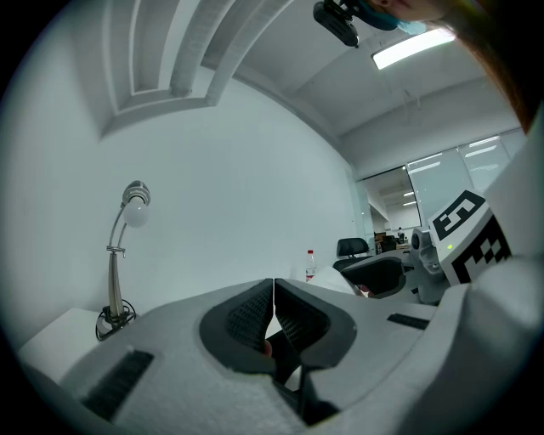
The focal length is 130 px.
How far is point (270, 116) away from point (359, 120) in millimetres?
2568

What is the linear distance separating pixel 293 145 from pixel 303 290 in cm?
117.5

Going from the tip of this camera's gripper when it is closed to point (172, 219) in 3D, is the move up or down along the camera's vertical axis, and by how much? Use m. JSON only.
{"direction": "up", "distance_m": 0.043}

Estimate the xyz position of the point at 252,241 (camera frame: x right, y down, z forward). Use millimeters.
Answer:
(-99, 123, 623)

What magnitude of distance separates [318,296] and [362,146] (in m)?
3.341

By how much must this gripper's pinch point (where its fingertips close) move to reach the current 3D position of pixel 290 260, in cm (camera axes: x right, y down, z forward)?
(9.8, 21.2, 64.3)

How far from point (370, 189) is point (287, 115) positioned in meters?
3.888

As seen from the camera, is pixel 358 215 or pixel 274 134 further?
pixel 358 215

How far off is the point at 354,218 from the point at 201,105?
2063mm

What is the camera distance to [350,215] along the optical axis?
5.131ft

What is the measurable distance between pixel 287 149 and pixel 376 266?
1.017m

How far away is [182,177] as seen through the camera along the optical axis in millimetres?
472

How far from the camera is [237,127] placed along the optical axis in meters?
0.700

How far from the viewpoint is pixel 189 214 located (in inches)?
18.52

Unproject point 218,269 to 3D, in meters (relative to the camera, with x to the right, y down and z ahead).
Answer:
(-0.228, 0.224, 0.497)

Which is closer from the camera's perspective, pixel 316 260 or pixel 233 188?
pixel 233 188

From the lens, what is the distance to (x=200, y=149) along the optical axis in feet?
1.759

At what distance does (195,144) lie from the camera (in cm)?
52.3

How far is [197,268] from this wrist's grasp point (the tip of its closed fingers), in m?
0.480

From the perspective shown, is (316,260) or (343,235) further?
(343,235)

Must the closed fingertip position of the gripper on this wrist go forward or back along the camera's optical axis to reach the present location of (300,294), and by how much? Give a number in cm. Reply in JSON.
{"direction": "back", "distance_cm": 3.4}

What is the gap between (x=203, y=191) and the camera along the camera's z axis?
1.709 ft

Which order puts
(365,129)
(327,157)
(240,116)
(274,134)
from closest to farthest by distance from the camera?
(240,116) → (274,134) → (327,157) → (365,129)

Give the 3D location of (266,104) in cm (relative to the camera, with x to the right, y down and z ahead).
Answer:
(-5.7, -101.3, 93.9)

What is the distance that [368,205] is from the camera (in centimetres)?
207.1

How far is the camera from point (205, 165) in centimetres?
54.3

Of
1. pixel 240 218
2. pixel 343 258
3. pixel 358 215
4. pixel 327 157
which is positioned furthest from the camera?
pixel 358 215
